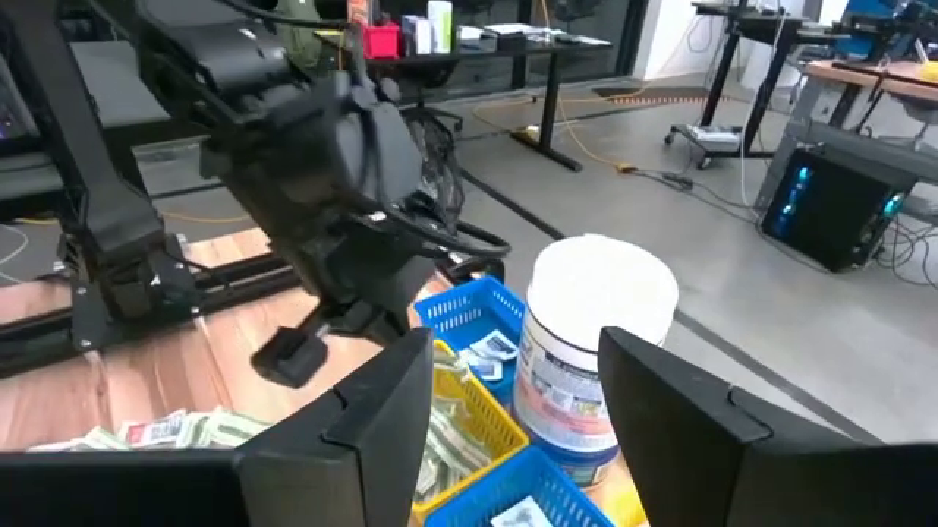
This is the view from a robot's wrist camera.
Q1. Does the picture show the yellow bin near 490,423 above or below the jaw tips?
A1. In the picture, the yellow bin near 490,423 is below the jaw tips.

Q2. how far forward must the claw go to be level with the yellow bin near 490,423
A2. About 263 mm, forward only.

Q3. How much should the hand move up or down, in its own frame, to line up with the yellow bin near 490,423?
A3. Shift 239 mm down.

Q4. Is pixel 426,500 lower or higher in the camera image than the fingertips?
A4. In the camera image, pixel 426,500 appears lower than the fingertips.

